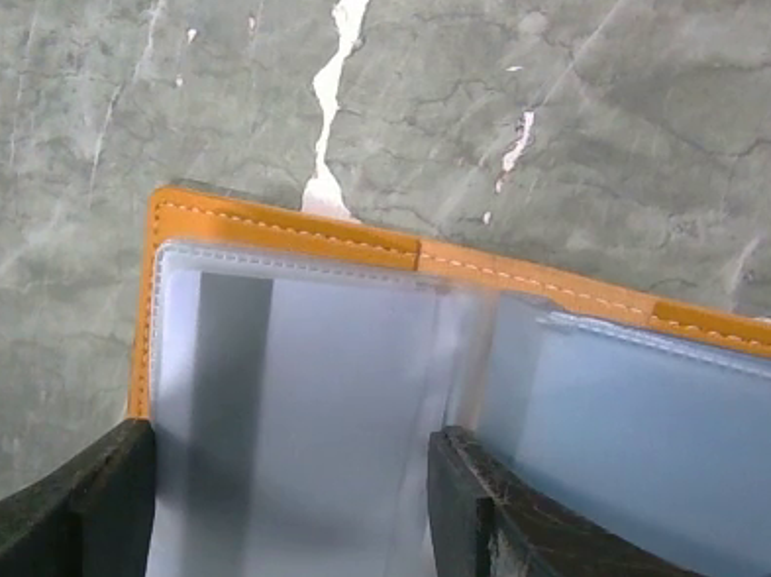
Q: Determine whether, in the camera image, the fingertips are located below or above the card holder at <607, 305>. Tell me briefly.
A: The fingertips appear below the card holder at <607, 305> in the camera image.
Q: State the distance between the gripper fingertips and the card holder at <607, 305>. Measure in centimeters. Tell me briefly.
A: 5.9 cm from the fingertips.
